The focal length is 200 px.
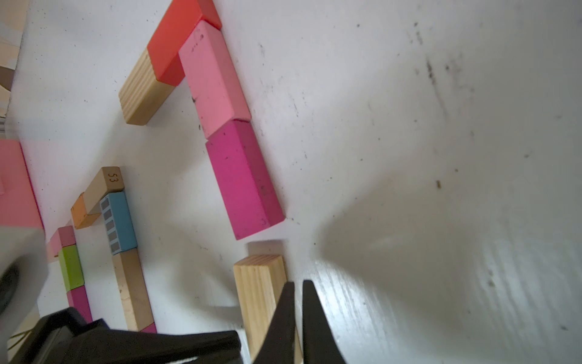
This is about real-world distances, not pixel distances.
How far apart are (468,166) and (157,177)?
0.732 ft

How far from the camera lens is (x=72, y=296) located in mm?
299

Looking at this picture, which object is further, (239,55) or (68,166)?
(68,166)

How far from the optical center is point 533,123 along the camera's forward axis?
0.07m

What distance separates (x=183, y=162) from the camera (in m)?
0.17

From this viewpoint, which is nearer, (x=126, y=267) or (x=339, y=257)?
(x=339, y=257)

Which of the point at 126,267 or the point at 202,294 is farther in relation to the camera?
the point at 126,267

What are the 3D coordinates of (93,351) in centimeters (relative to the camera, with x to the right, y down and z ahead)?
(-10.6, 8.5, 10.8)

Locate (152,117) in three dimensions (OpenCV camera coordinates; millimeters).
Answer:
(-129, -52, 185)

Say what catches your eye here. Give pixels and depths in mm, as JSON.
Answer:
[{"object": "short plain wood block", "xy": [258, 290], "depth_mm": 122}]

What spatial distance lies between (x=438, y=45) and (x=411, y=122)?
0.03m

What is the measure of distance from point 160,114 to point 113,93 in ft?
0.30

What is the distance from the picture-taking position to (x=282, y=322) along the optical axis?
70mm

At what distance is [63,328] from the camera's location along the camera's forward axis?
4.93 inches

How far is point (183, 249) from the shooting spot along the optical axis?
6.92 inches

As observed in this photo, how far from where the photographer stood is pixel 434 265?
0.09 m

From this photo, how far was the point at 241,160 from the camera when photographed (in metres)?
0.12
